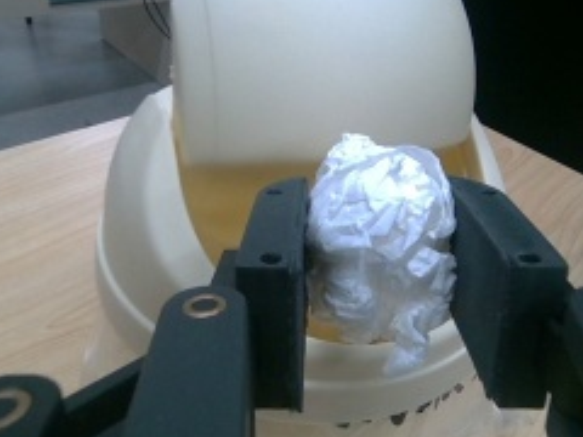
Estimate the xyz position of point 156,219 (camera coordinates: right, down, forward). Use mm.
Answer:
(-33, 0, 131)

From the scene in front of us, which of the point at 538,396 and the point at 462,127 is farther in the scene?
the point at 462,127

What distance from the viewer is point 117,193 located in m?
0.14

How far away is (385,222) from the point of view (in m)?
0.09

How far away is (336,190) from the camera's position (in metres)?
0.10

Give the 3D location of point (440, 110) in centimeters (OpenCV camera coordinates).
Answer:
(4.3, -3.1, 14.7)

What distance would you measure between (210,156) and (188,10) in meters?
0.04

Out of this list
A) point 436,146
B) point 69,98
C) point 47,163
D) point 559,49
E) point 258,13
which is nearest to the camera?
point 258,13

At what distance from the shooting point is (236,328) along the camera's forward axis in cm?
6.6

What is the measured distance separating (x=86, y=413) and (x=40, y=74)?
1.99 m

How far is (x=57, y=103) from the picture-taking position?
166.6 centimetres

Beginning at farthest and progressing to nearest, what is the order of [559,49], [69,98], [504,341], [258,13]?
[69,98]
[559,49]
[258,13]
[504,341]

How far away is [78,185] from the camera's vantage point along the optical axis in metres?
0.40

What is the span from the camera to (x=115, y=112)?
1.66m

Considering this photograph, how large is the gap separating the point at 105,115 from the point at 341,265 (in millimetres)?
1681

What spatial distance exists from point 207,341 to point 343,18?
0.10 meters

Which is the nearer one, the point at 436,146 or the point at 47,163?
the point at 436,146

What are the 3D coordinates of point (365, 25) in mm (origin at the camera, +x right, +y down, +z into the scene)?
(19, -49, 131)

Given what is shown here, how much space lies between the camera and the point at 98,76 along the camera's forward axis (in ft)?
6.01

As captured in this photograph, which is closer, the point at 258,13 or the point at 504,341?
the point at 504,341

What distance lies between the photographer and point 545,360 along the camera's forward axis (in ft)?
0.25

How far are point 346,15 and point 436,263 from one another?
0.07 meters

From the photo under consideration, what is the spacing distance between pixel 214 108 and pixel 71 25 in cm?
233.5
